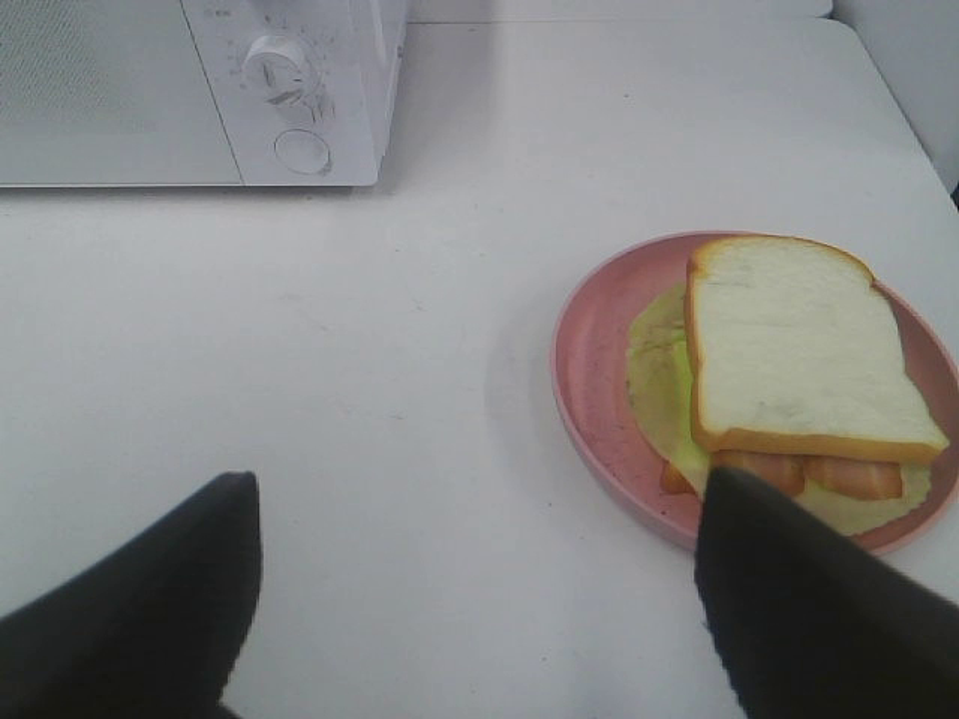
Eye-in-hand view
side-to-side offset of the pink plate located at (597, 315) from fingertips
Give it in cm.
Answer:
Best guess: 7.8 cm right.
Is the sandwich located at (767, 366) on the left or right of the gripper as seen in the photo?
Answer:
I'd say right.
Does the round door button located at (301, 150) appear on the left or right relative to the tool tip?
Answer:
Left.
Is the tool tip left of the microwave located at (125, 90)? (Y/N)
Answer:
N
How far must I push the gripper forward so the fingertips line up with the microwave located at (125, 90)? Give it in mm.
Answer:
389 mm from the fingertips.
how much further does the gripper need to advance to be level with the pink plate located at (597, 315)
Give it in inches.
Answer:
12.6 in from the fingertips.
